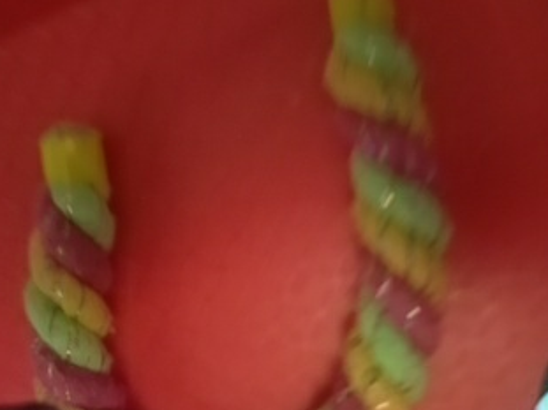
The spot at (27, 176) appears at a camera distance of 141 mm.
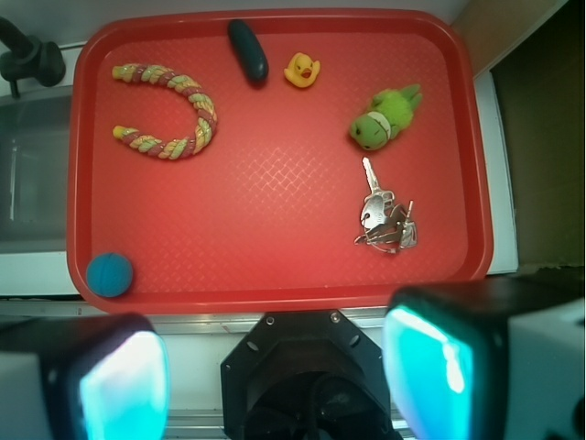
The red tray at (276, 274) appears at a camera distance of 296 mm.
